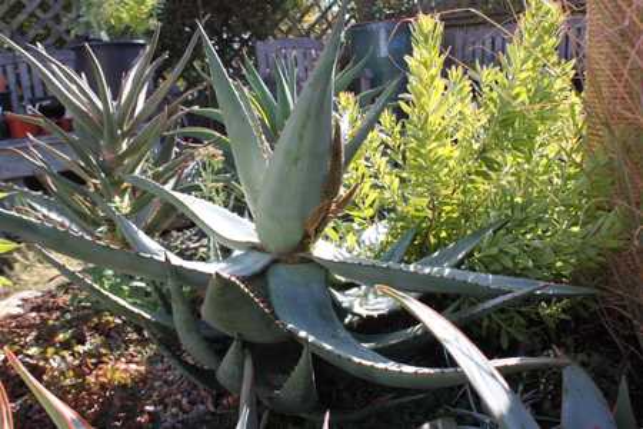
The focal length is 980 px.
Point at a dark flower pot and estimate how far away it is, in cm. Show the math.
Pixel: (109, 60)
Endpoints: (76, 66), (145, 47)
Span in pixels = √((145 − 76)² + (66 − 47)²) = 72 px
Actual span ≈ 34.0 cm
Depth = focal length × actual span ÷ span in pixels = 980 × 34.0 ÷ 72 = 462.8 cm
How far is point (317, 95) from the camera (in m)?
2.138
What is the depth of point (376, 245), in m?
2.457
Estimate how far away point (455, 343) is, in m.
1.887
